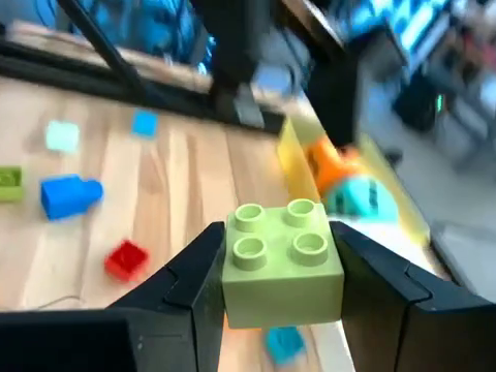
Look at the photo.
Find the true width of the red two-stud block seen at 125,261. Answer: 35mm, roughly.
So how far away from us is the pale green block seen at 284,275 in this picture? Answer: That's 85mm.
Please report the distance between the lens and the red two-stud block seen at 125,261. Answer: The depth is 337mm.
